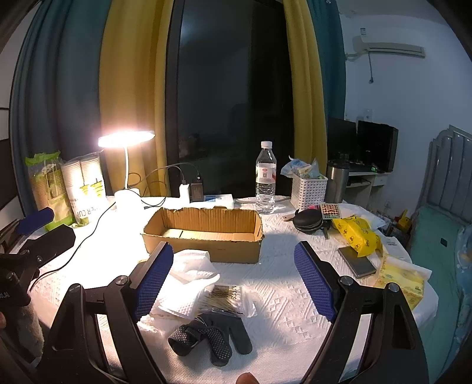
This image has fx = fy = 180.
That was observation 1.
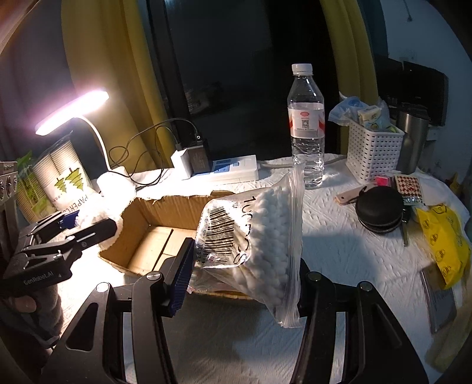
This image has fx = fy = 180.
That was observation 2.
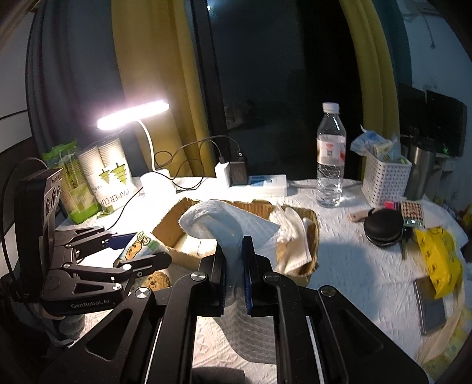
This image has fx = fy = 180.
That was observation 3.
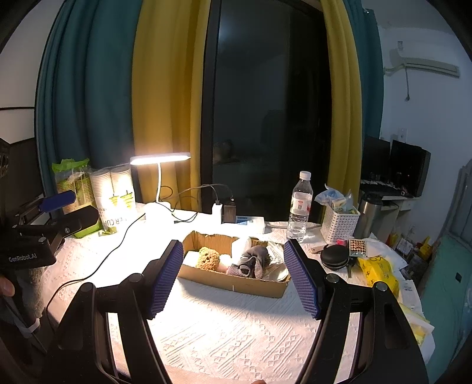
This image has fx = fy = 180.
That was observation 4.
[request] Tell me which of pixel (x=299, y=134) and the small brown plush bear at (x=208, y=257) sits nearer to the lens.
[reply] The small brown plush bear at (x=208, y=257).
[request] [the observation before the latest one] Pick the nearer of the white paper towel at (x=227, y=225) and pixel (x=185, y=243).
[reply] The white paper towel at (x=227, y=225).
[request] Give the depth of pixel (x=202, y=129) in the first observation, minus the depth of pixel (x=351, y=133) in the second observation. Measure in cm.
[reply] 62.5 cm.
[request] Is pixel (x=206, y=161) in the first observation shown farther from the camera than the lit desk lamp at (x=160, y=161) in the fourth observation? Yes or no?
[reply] Yes.
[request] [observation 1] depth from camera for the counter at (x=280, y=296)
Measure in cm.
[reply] 28.3 cm.
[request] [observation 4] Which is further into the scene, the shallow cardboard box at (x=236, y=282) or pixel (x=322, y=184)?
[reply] Pixel (x=322, y=184).
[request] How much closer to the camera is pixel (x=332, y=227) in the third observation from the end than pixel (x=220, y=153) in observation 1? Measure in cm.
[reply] 76.3 cm.
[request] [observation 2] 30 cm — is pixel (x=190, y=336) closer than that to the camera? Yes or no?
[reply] Yes.
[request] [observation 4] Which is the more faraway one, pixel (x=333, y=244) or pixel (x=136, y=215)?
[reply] Pixel (x=136, y=215).
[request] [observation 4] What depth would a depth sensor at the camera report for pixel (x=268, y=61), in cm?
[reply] 80.6 cm.
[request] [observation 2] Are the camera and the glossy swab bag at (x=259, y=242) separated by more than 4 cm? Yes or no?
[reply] Yes.
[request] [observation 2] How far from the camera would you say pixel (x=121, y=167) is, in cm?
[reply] 40.4 cm.
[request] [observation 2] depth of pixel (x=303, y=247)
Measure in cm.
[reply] 23.2 cm.
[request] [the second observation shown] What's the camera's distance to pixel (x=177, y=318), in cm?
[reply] 18.0 cm.
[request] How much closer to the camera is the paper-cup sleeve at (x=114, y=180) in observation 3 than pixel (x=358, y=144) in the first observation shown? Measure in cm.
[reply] 104.8 cm.
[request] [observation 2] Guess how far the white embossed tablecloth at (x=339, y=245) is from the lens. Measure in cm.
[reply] 21.8 cm.
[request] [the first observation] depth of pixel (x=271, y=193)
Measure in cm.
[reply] 55.0 cm.
